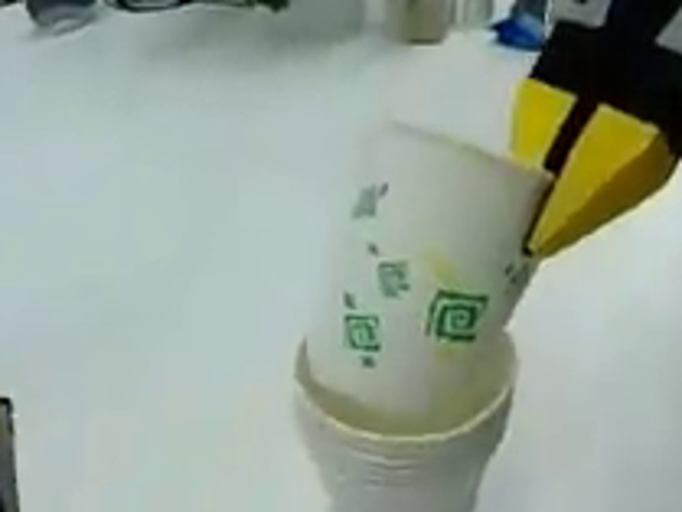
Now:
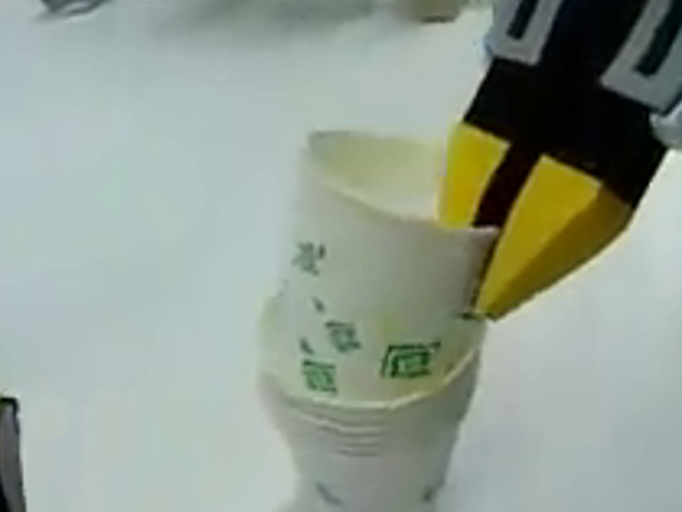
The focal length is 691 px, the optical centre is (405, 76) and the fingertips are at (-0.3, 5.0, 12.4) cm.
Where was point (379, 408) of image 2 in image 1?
[418, 441]
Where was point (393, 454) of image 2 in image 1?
[428, 484]
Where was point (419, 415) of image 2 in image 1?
[455, 449]
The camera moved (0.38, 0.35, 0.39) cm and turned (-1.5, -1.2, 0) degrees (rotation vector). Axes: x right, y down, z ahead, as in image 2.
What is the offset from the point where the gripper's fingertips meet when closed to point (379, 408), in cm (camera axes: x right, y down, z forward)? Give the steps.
Match in image 1: (418, 441)
Lens distortion: too large to triangulate
Estimated depth: about 18.4 cm
Right of the camera: about -0.7 cm
Down from the camera: about 9.6 cm
From the fingertips = (right, down, depth) - fingertips = (-0.7, 9.6, 18.4) - (-0.3, 5.0, 12.4) = (-0.4, 4.6, 6.0) cm
Would closing now pinch that exact spot? no
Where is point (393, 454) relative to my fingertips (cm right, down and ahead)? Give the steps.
Match in image 1: (428, 484)
Lens distortion: too large to triangulate
Estimated depth: about 19.4 cm
Right of the camera: about -0.4 cm
Down from the camera: about 11.9 cm
From the fingertips = (right, down, depth) - fingertips = (-0.4, 11.9, 19.4) - (-0.3, 5.0, 12.4) = (-0.1, 6.9, 7.0) cm
Would closing now pinch that exact spot? no
